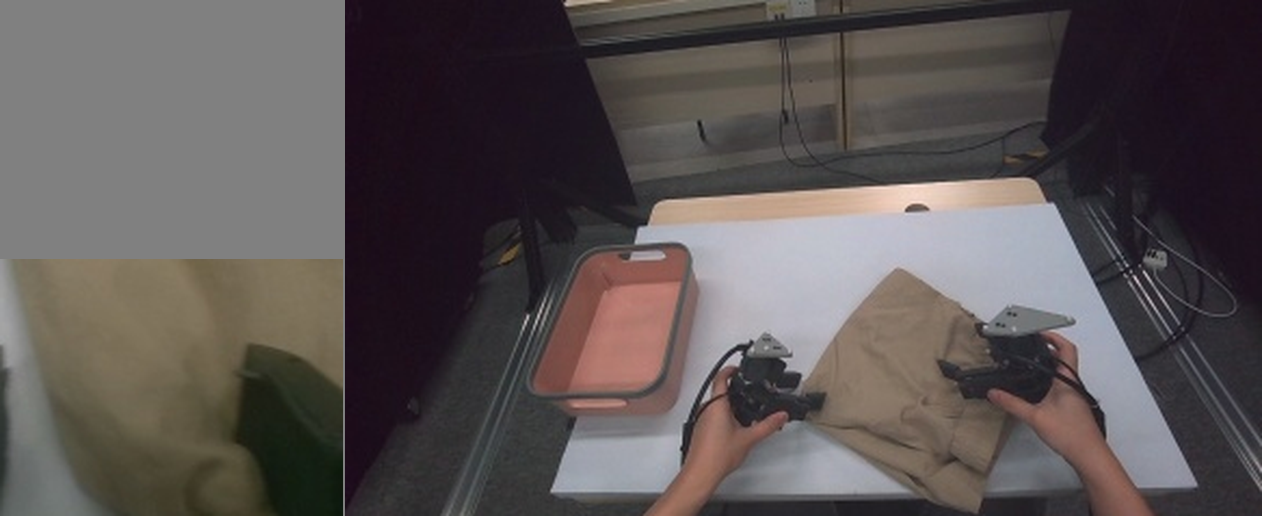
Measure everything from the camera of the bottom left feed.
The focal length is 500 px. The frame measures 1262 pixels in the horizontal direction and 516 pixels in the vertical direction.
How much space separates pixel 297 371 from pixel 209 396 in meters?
0.018

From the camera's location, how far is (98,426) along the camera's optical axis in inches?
3.65

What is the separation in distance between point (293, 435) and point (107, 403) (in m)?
0.032

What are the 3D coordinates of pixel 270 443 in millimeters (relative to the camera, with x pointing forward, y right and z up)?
(89, 16, -9)

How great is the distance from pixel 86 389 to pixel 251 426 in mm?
30

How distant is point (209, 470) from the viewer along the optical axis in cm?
9.3

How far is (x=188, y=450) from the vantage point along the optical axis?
0.308ft

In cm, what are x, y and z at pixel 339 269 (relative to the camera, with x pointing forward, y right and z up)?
(12.9, 4.0, 2.9)

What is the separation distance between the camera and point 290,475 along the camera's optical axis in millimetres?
84

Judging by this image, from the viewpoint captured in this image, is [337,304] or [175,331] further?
[337,304]

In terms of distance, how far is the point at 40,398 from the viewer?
10.0cm

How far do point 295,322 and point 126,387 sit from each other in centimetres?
4.5

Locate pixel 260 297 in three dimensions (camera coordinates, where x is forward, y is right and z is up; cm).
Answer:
(11.6, 1.9, 2.0)

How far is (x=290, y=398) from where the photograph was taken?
0.084 metres

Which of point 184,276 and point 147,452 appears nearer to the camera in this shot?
point 147,452

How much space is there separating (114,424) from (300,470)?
32mm

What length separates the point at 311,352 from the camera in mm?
118

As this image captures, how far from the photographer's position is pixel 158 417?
96 millimetres

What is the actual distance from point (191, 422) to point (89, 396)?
0.020 meters

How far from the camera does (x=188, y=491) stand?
3.64 inches
